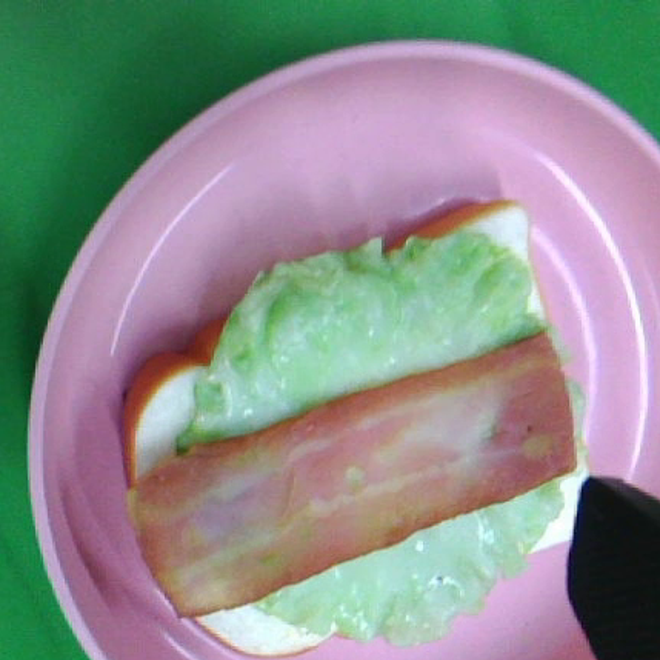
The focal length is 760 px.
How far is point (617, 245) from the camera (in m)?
0.236
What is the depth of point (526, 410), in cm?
21.9
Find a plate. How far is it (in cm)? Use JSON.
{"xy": [328, 154], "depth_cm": 21.5}
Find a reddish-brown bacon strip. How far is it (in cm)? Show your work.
Position in the image: (243, 516)
Endpoints: (144, 550), (569, 407)
Apparent size = √((569 - 144)² + (550 - 407)²) = 448 px
True size ≈ 12.7 cm
Depth = focal length · true size / apparent size = 760 · 12.7 / 448 = 21.5 cm
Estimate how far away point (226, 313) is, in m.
0.217
